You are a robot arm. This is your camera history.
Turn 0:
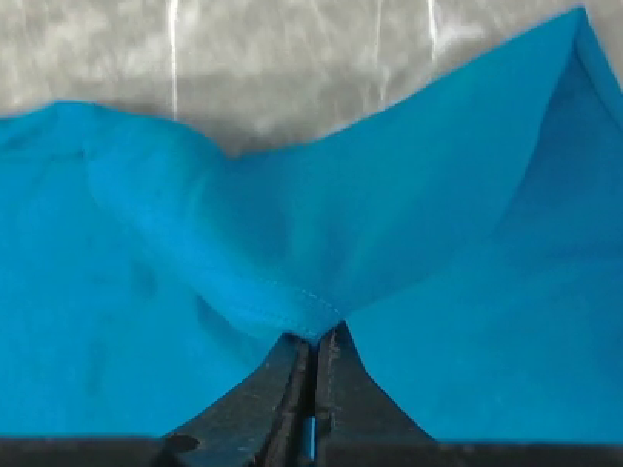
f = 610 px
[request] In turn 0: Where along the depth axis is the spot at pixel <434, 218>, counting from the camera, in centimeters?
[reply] About 22.3cm
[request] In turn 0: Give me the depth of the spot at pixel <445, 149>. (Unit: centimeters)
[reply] About 23.3cm
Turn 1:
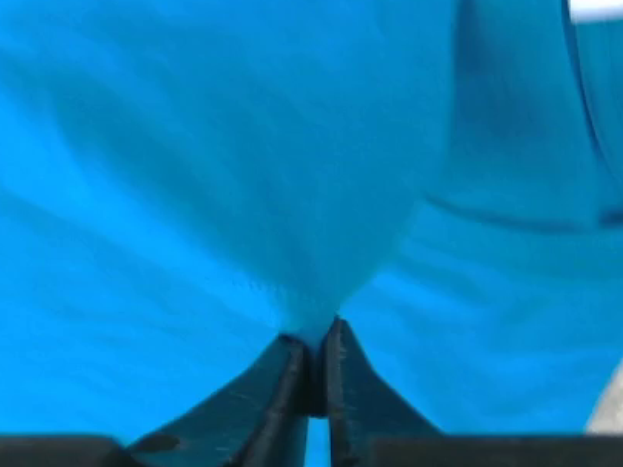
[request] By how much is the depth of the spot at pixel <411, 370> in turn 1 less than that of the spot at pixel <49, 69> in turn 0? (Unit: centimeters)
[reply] 4.7cm
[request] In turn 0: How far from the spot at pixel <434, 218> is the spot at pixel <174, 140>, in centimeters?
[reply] About 10.7cm
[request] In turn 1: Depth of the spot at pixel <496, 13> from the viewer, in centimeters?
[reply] About 19.3cm
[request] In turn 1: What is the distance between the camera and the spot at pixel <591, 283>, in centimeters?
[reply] About 21.8cm
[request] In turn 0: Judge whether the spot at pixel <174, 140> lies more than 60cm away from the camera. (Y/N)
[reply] N
